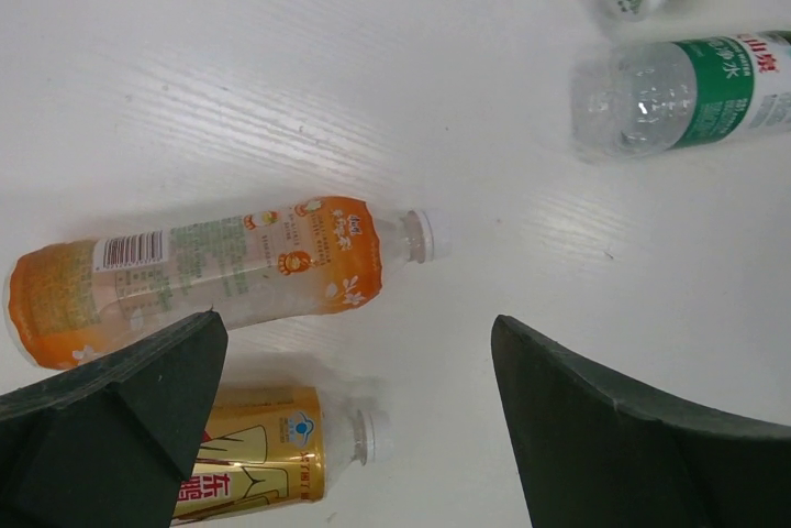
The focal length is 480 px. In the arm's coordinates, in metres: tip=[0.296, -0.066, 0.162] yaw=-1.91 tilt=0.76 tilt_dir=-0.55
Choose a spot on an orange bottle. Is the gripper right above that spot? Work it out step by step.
Orange bottle: pixel (208, 270)
Going straight down, the gripper lands at: (328, 276)
Gap right in the picture: about -0.058 m
Gap up in the picture: about 0.004 m
Picture right, in the arm's axes = (cos(yaw), sin(yaw)) = (cos(-1.91), sin(-1.91)) = (-0.333, -0.943)
Picture up, in the arm's axes = (-sin(yaw), cos(yaw)) = (0.943, -0.333)
Move = gap right * picture right + gap up * picture up = -0.058 * (-0.333, -0.943) + 0.004 * (0.943, -0.333) = (0.023, 0.053) m
Target = tip + move = (0.296, -0.066) + (0.023, 0.053) = (0.319, -0.013) m
Distance to move = sqrt(0.023^2 + 0.053^2) = 0.058 m
Lined up (within 0.02 m)? 0.058 >= 0.02, so no
